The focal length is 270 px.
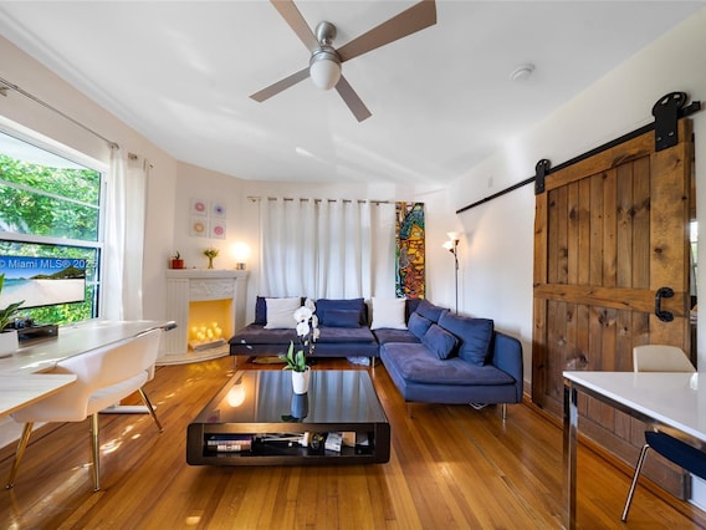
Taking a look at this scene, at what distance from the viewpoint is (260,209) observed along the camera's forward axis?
13.5ft

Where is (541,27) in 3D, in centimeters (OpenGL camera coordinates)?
(104, 133, -161)

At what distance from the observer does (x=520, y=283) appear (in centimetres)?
282

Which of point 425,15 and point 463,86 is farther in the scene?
point 463,86

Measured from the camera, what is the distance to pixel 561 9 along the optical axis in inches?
59.0

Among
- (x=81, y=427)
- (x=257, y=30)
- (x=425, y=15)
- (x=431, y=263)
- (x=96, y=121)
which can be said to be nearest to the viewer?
(x=425, y=15)

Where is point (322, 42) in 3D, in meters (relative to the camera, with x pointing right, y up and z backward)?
(-0.18, 1.25, -1.53)

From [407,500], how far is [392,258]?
3.23 meters

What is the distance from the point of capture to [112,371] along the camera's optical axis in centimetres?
140

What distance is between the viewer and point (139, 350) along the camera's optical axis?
5.11 feet

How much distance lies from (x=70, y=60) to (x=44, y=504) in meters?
2.72

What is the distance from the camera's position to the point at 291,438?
1607 mm

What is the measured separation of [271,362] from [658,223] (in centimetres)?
361

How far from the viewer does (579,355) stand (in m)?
2.17

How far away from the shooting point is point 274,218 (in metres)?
4.14

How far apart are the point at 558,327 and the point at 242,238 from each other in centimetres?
395

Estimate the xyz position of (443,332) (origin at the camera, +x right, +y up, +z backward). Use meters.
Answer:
(0.84, -0.65, -2.69)

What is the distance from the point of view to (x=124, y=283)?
2529 mm

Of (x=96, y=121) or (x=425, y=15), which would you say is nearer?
(x=425, y=15)

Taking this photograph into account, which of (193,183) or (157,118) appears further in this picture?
(193,183)

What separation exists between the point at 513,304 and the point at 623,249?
1117mm

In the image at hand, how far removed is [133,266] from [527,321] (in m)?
3.94

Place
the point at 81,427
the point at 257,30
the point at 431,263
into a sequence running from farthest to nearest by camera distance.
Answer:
1. the point at 431,263
2. the point at 81,427
3. the point at 257,30
